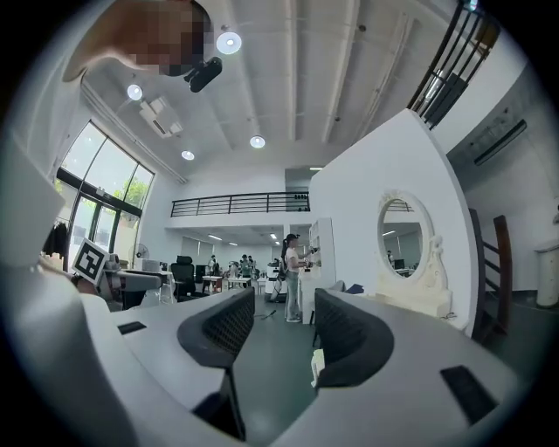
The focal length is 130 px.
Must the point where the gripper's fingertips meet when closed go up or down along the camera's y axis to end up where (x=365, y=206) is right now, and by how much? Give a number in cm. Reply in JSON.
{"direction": "up", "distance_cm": 23.1}

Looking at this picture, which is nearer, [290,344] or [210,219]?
[290,344]

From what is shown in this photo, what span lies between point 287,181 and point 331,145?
9.358 feet

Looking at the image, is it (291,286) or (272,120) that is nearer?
(291,286)

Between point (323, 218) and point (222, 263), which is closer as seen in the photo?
point (323, 218)

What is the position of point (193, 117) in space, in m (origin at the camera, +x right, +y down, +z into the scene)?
(-3.264, -3.898, 3.495)

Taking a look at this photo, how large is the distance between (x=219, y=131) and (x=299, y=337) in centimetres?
654.5

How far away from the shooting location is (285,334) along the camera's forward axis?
159.5cm

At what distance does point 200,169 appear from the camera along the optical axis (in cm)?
555.1

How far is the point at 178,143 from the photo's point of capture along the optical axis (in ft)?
14.384

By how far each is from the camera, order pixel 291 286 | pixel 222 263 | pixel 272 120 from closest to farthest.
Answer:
1. pixel 291 286
2. pixel 272 120
3. pixel 222 263

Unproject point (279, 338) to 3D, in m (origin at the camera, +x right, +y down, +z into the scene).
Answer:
(-0.036, 1.610, 1.499)

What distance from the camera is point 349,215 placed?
5.329 feet

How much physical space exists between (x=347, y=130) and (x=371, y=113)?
1255 mm

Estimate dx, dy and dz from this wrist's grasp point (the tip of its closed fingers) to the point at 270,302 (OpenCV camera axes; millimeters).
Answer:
(-317, 2058, 3092)

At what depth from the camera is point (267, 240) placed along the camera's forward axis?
594.1 cm

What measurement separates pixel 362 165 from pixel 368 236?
2.511 feet

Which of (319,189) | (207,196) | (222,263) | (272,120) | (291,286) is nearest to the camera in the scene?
(291,286)

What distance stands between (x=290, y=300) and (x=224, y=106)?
5.918m

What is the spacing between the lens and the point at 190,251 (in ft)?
18.384

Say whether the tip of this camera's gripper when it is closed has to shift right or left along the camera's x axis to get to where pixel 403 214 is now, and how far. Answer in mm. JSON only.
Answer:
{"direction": "right", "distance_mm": 889}

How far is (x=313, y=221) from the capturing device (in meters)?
4.277

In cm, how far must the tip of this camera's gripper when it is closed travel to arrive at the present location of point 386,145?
132.9

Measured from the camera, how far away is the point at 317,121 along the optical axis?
4.433m

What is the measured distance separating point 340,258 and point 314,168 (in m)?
4.440

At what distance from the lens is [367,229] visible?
1.215 metres

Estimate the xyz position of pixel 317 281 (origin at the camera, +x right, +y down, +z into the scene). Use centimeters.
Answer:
(60.0, 99.7, 211.2)
